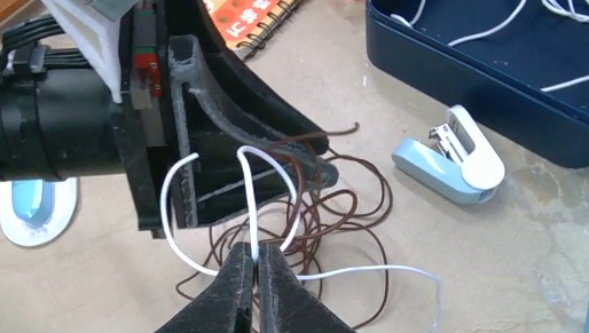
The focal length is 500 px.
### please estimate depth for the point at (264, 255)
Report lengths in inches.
5.1

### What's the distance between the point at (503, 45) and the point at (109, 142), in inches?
12.1

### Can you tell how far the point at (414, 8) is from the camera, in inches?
16.0

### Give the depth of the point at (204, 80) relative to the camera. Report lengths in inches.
7.2

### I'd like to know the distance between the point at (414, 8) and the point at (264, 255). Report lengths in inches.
13.0

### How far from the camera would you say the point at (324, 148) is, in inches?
10.9

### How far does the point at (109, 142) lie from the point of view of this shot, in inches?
7.8

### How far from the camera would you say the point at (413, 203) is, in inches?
13.7

